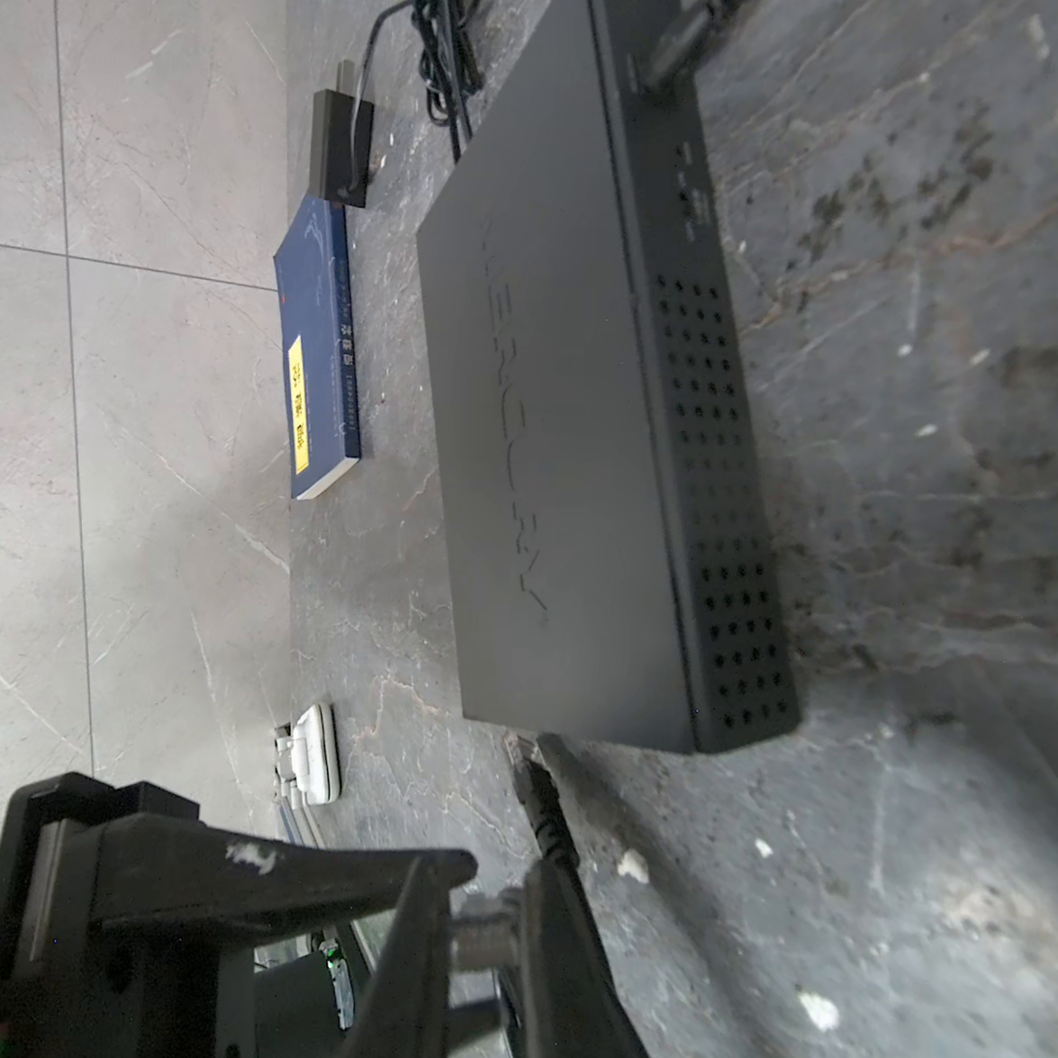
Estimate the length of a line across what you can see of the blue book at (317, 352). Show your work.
True size ≈ 19.0 cm
Opposite edges: (306, 196), (327, 487)
Apparent size = √((327 - 306)² + (487 - 196)²) = 292 px
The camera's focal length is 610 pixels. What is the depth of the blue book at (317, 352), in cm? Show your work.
Depth = focal length · true size / apparent size = 610 · 19.0 / 292 = 39.7 cm
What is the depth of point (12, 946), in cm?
13.6
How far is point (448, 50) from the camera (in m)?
0.223
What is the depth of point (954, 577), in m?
0.095
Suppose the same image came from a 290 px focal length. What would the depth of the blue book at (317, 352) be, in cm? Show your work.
Depth = focal length · true size / apparent size = 290 · 19.0 / 292 = 18.9 cm
